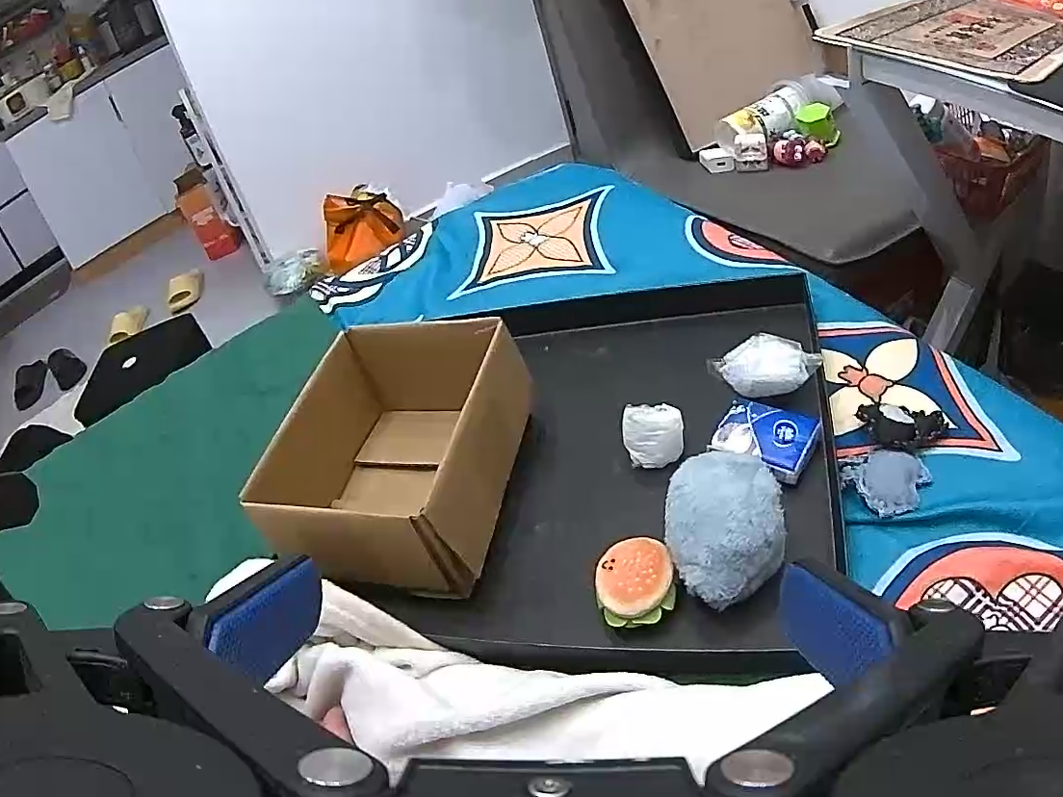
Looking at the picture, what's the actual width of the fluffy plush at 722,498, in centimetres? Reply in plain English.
Measured across, the fluffy plush at 722,498 comes to 7.3 centimetres.

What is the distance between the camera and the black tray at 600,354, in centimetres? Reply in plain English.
The camera is separated from the black tray at 600,354 by 64.6 centimetres.

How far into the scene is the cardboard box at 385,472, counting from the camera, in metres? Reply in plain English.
Seen from the camera, the cardboard box at 385,472 lies at a depth of 0.592 metres.

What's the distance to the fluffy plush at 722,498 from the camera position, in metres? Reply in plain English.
The estimated depth of the fluffy plush at 722,498 from the camera is 0.408 metres.

